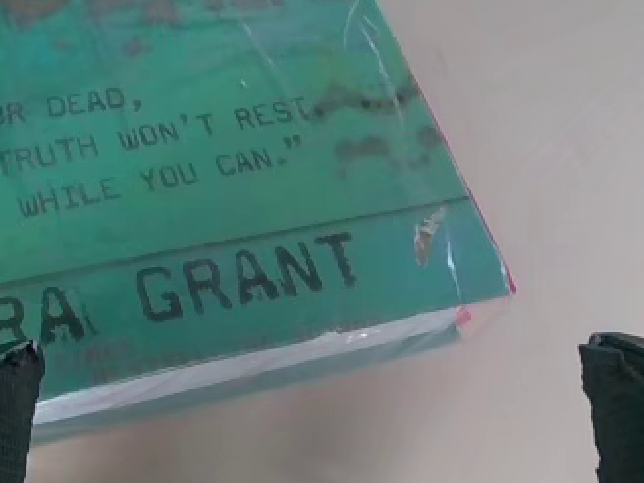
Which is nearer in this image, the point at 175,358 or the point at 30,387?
the point at 30,387

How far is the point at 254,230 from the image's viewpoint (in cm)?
16.4

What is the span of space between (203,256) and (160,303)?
0.01m

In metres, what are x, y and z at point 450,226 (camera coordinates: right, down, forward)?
(0.029, -0.003, 0.178)

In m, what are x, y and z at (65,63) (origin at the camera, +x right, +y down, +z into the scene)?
(-0.058, -0.041, 0.173)

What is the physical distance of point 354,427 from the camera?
0.612 feet

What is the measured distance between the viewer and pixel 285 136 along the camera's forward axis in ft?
0.59

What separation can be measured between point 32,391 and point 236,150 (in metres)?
0.09

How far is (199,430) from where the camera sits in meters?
0.18

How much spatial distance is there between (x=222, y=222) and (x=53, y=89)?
1.94 inches

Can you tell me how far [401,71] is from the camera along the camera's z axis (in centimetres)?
19.8

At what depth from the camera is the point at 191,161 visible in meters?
0.17

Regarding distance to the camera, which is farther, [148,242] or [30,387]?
[148,242]

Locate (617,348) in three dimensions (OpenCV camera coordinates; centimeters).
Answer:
(3.5, 1.3, 9.6)

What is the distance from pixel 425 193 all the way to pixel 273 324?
0.167 ft

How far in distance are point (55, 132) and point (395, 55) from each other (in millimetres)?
87

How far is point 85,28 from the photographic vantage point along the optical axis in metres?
0.18

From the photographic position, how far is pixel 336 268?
0.17m

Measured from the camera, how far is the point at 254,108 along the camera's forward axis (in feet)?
0.59
